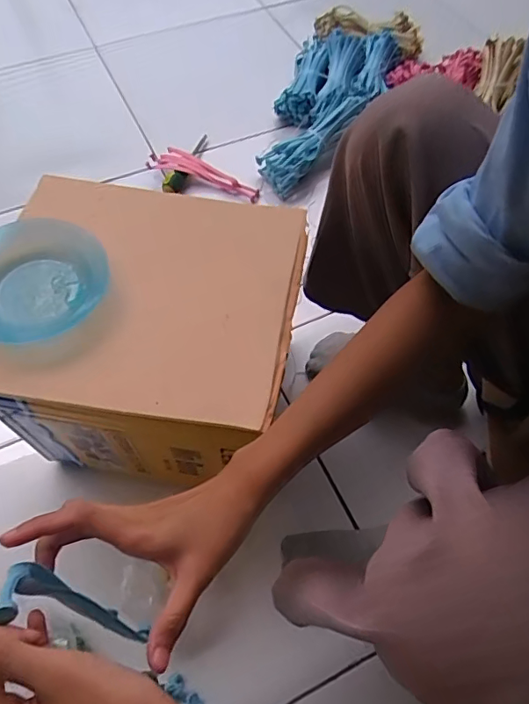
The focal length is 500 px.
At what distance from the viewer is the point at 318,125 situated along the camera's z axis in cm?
83.5

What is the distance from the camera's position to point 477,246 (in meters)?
0.308

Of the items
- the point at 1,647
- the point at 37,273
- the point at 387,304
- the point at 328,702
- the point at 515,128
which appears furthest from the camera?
the point at 328,702

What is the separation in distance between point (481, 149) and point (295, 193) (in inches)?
19.31

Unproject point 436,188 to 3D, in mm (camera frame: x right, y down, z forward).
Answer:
(131, -125, 380)

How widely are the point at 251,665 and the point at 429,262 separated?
17.99 inches

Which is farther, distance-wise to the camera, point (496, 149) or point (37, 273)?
point (37, 273)

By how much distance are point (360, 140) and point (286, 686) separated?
1.742 feet

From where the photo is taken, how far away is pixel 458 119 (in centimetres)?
35.6

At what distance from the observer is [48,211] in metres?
0.482

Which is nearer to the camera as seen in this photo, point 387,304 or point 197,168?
point 387,304

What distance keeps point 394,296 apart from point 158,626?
26.8 cm

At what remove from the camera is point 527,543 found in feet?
0.703

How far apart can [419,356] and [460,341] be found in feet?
0.107

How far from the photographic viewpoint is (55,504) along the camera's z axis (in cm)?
75.4

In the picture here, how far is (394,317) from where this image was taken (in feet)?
1.195

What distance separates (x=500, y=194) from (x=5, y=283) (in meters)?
0.390

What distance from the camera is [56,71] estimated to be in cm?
108.2

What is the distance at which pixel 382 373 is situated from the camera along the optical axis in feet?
1.185

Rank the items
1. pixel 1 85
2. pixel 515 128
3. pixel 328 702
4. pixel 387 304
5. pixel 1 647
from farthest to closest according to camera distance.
1. pixel 1 85
2. pixel 328 702
3. pixel 387 304
4. pixel 515 128
5. pixel 1 647

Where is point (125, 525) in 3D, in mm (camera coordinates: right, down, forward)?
(-84, 105, 301)

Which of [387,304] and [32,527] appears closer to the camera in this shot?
[32,527]

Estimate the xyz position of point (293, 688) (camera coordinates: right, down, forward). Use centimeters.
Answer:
(3.0, 34.9, 51.7)
